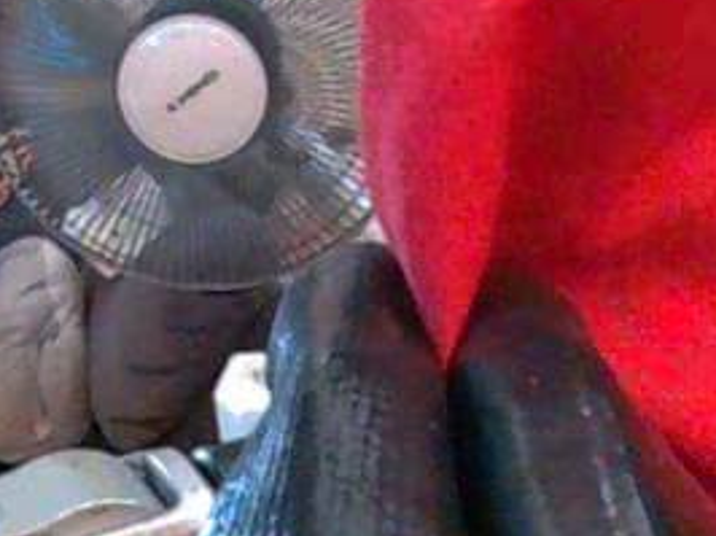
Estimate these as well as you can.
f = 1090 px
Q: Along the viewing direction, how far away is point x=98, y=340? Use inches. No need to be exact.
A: 46
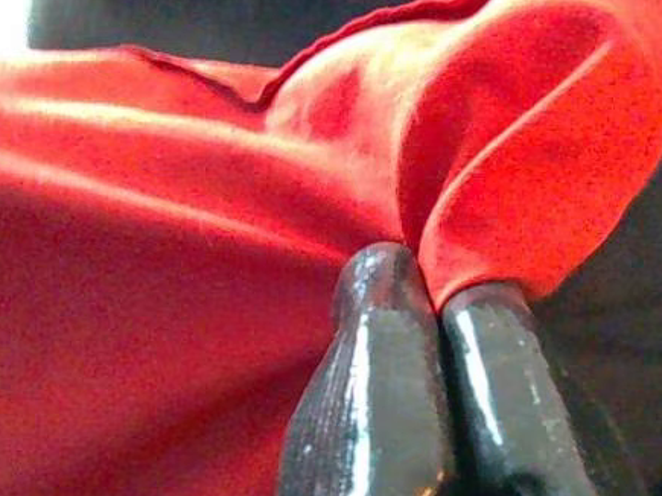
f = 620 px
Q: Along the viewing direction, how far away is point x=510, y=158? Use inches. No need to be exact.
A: 3
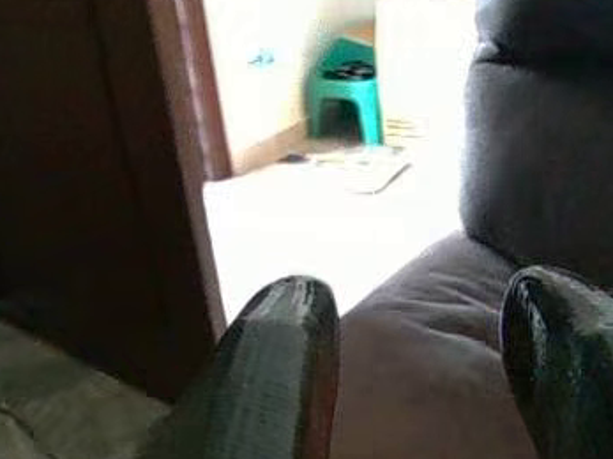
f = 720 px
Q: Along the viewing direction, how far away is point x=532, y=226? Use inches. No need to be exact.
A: 25
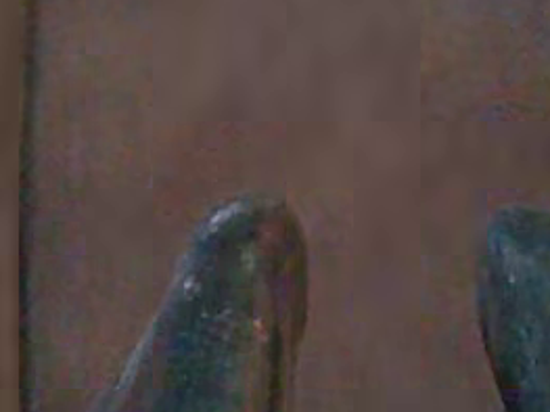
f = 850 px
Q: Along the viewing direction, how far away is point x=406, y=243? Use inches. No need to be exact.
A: 10
